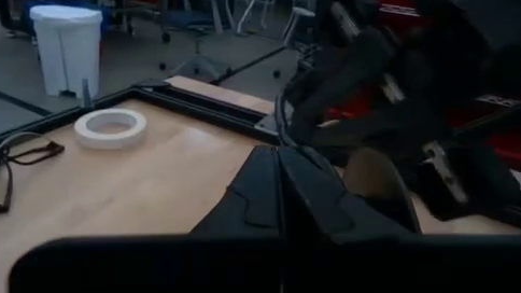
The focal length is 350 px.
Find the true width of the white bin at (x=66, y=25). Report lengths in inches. roughly 15.2 inches
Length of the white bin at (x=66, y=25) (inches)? roughly 23.8 inches
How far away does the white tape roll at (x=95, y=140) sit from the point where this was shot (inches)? roughly 20.8 inches
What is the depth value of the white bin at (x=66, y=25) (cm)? roughly 228.0 centimeters
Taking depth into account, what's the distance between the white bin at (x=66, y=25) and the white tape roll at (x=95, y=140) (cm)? roughly 207.4 centimeters
